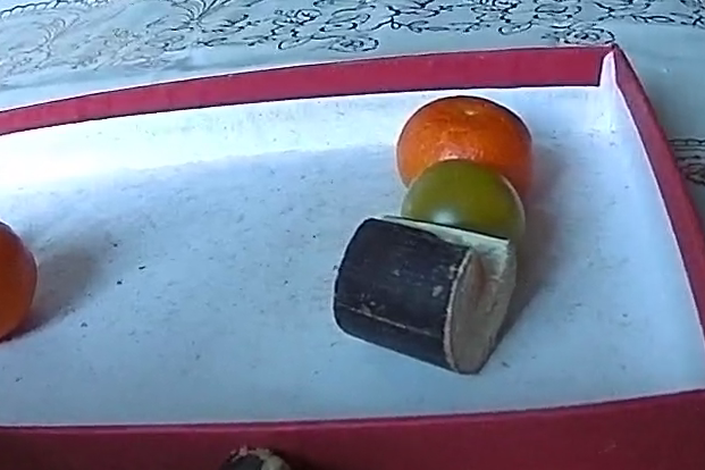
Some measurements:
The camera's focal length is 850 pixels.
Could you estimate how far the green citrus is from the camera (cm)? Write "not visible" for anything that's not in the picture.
Approximately 22.4 centimetres

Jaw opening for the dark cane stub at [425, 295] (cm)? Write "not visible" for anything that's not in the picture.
Approximately 4.4 centimetres

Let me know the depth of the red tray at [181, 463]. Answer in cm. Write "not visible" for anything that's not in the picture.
Approximately 17.2 centimetres

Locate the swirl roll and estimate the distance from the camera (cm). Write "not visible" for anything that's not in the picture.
not visible

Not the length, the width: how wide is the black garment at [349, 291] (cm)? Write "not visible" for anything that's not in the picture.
not visible

